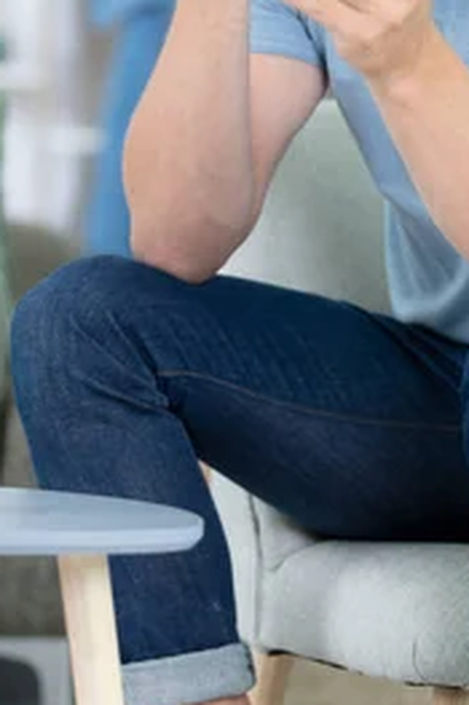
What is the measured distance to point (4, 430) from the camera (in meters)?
4.23

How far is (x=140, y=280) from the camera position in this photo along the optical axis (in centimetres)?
275

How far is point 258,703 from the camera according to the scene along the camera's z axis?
321 cm

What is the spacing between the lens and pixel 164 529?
2241 mm

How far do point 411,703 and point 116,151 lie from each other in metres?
3.33

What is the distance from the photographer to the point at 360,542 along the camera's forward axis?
9.58ft

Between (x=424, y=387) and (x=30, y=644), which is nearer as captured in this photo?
(x=424, y=387)

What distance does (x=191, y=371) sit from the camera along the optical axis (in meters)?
2.72

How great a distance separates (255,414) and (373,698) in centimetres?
187

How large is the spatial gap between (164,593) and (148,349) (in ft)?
0.57

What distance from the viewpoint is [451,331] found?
2.96 metres

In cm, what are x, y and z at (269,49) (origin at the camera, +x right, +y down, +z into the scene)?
(3, -23, 294)

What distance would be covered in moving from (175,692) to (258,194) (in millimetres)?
430

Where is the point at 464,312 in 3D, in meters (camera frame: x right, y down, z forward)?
(0.17, -0.03, 2.92)

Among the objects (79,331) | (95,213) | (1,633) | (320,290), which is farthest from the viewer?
(95,213)

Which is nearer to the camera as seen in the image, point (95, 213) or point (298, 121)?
point (298, 121)

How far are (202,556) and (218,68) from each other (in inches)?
14.0

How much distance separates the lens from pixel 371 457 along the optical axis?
111 inches

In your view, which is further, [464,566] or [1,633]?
[1,633]

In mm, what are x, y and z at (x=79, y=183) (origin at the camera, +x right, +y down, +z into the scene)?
(-365, -396, 9142)

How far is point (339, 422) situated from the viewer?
9.19 ft

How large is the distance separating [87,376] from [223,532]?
0.56ft

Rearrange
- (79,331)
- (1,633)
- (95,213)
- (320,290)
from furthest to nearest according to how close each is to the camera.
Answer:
(95,213) → (1,633) → (320,290) → (79,331)
